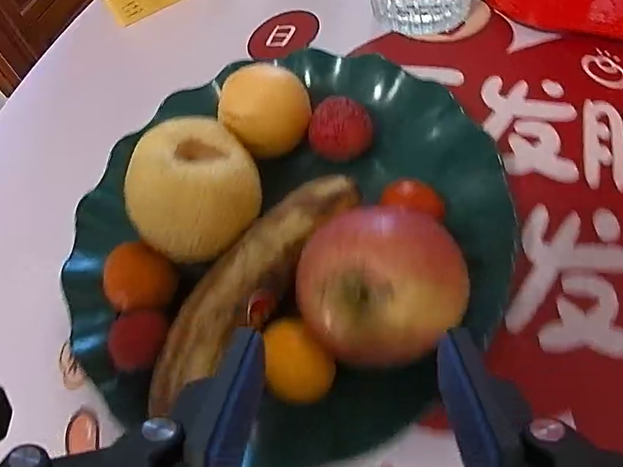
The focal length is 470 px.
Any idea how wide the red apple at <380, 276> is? About 6.6 cm across.
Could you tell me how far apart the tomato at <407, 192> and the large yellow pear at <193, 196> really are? 9.8 cm or so.
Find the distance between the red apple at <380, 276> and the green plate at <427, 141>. Estimated: 10.7 cm.
